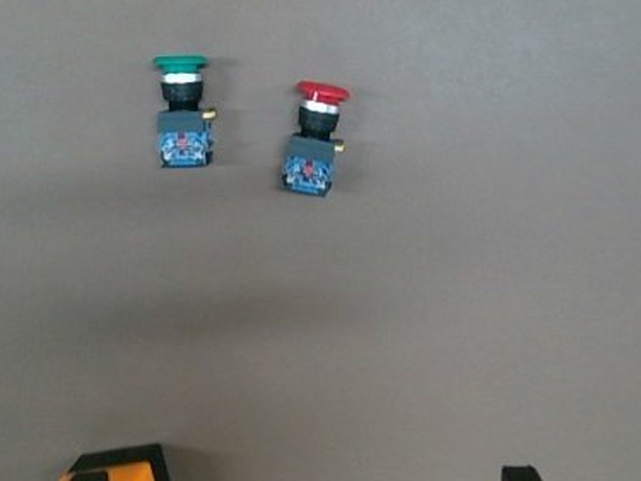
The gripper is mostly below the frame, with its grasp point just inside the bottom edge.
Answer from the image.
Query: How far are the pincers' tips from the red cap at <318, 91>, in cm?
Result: 33.8 cm away.
